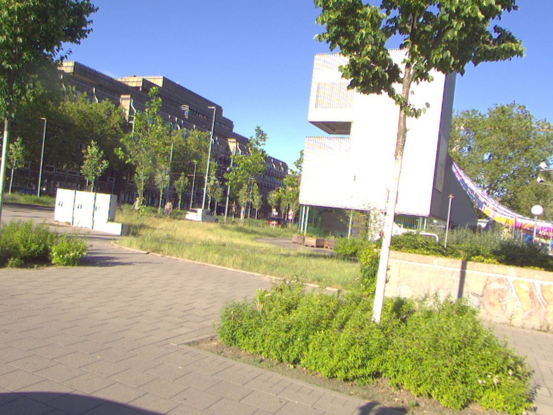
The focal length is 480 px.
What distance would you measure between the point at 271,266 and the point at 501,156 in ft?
220

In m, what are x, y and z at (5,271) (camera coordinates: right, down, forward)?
(-4.34, 0.98, 7.40)

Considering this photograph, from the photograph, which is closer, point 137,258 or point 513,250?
point 137,258

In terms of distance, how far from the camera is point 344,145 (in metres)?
34.8

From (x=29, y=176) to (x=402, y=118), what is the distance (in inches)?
3180

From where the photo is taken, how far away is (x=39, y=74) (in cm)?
873

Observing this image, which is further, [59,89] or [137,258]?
[137,258]

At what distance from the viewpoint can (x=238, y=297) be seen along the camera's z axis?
750 cm

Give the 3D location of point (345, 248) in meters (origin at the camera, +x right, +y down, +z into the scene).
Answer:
(3.42, 1.97, 24.16)

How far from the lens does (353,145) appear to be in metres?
34.5

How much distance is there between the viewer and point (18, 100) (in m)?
8.78

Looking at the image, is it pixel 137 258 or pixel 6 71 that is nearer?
pixel 6 71

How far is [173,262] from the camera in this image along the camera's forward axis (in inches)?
424

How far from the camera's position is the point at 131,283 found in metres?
7.53

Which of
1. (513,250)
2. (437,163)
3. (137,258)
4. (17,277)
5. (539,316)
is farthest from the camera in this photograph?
(437,163)

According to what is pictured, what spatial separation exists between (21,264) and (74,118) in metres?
66.6

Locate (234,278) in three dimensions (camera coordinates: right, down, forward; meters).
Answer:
(-0.85, 1.36, 9.52)

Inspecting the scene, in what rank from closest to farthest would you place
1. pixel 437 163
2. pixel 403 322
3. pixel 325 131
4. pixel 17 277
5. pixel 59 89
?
1. pixel 403 322
2. pixel 17 277
3. pixel 59 89
4. pixel 437 163
5. pixel 325 131

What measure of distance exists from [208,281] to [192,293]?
47.7 inches

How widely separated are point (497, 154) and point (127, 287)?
225 feet

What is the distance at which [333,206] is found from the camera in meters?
34.8

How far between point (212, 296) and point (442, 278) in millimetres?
4125

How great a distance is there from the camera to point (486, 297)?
8.26m
